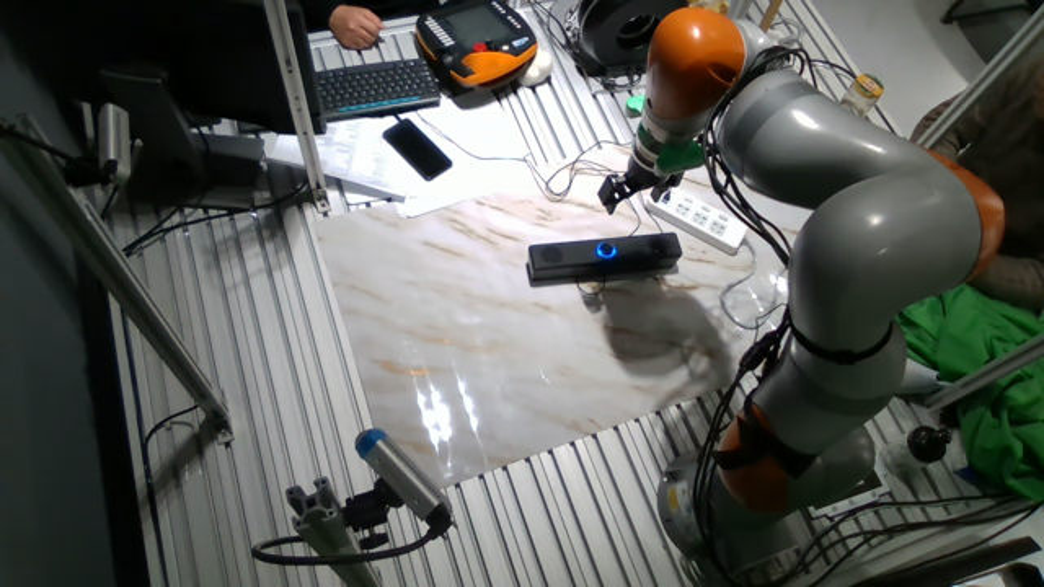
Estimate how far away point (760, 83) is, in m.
0.874
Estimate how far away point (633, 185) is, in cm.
125.1
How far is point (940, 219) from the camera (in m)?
0.704
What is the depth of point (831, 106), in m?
0.829
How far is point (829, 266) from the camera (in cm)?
71.8
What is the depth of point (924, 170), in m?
0.746
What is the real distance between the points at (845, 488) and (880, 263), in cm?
40.9
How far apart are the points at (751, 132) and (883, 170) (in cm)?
14.9
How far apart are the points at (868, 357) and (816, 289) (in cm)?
11.7
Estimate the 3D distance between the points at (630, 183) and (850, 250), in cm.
57.2
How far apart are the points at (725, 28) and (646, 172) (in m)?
0.285
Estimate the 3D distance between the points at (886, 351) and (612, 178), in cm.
56.1
